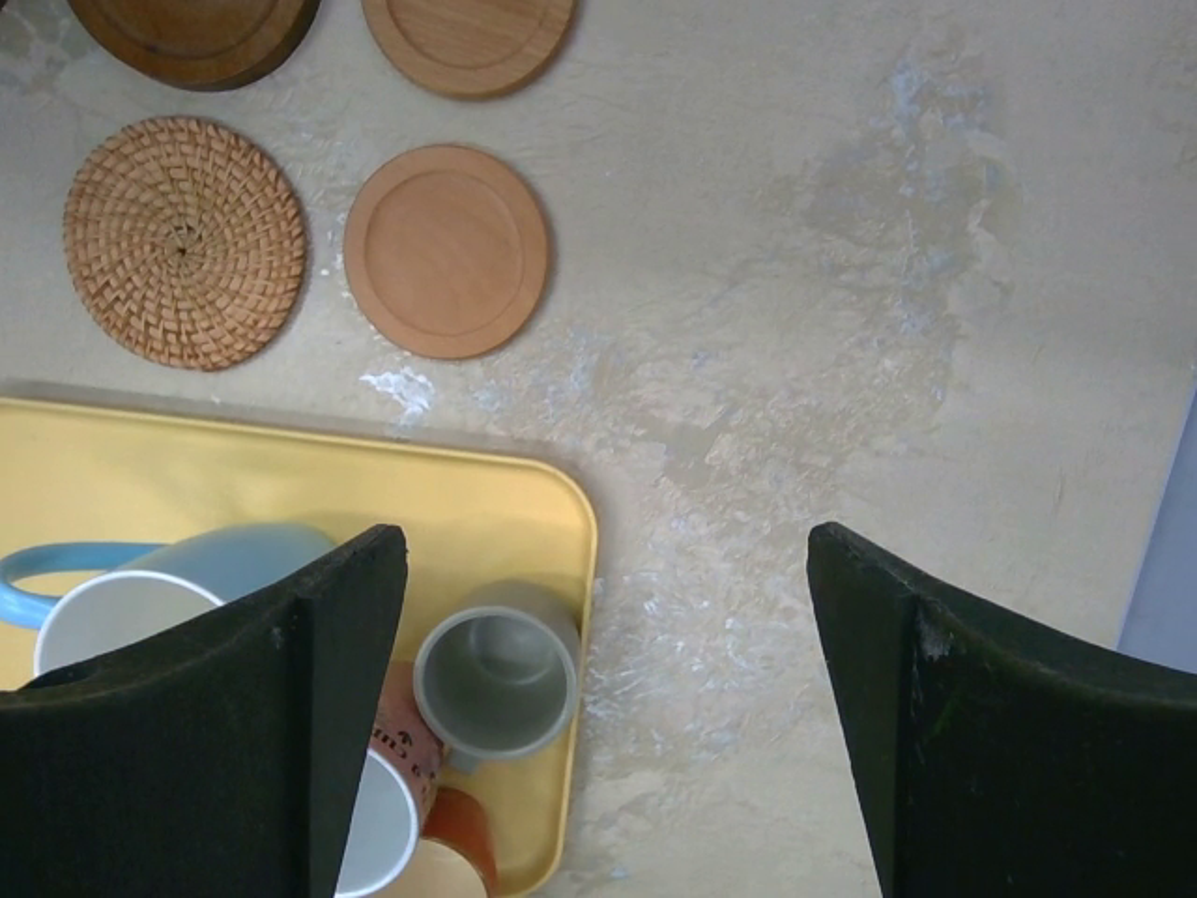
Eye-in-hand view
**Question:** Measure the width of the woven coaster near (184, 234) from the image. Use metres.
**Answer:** 0.107 m

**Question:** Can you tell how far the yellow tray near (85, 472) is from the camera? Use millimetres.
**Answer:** 340 mm

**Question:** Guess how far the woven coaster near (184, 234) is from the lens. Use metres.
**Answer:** 0.319 m

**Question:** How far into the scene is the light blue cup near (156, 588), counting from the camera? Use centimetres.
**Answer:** 25.2 cm

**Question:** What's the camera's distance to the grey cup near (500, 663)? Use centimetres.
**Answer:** 34.3 cm

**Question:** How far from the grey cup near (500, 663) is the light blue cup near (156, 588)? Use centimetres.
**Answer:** 14.9 cm

